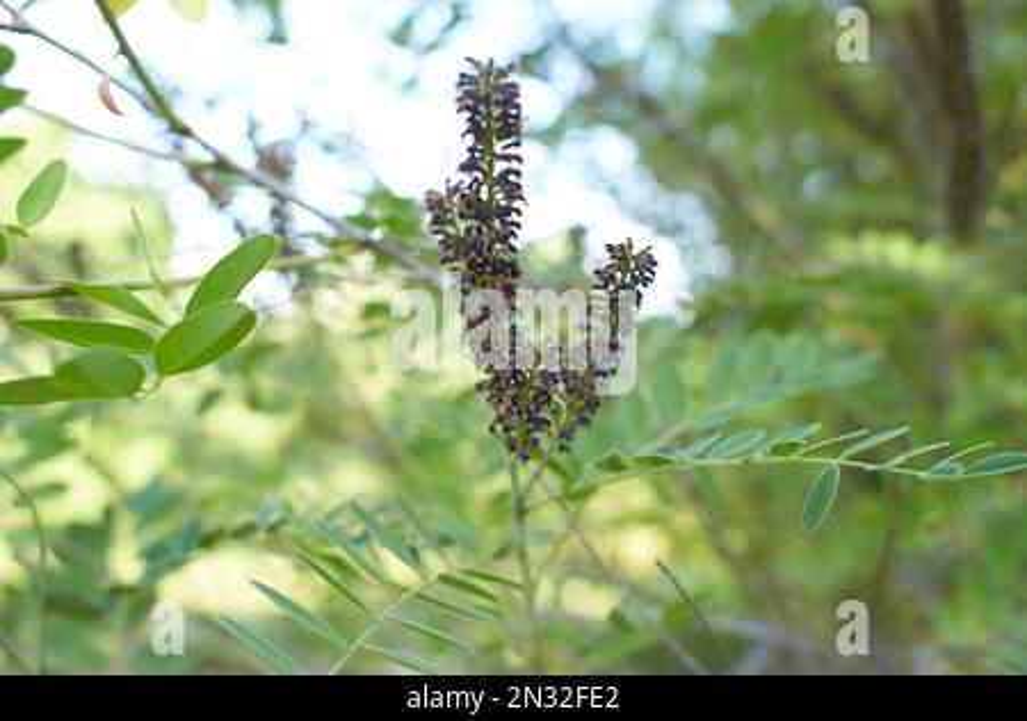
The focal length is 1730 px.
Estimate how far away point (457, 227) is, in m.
0.473
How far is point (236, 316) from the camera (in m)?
0.435
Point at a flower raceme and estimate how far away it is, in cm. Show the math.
Location: (494, 279)
Edge pixels: (471, 60), (567, 448)
Size in the image = √((567 - 471)² + (448 - 60)²) = 400 px
Real size ≈ 10.8 cm
Depth = focal length · real size / size in the image = 1730 · 10.8 / 400 = 46.7 cm
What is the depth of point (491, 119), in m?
0.459
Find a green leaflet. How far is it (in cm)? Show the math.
Location: (92, 334)
Edge pixels: (14, 322), (151, 343)
Size in the image = √((151 - 14)² + (343 - 322)²) = 139 px
Real size ≈ 3.8 cm
Depth = focal length · real size / size in the image = 1730 · 3.8 / 139 = 47.3 cm
